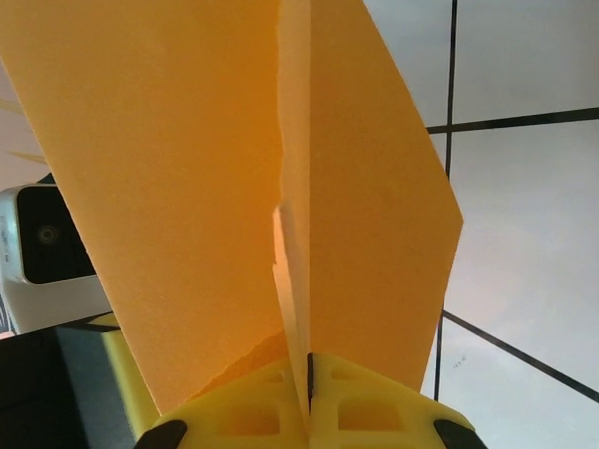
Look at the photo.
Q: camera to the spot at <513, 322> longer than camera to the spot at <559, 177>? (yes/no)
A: Yes.
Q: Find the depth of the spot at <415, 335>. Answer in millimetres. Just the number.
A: 113
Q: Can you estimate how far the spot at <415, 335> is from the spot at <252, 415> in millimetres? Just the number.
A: 59
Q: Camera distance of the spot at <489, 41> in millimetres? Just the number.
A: 176
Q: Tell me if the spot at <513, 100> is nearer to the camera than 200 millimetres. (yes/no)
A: Yes.
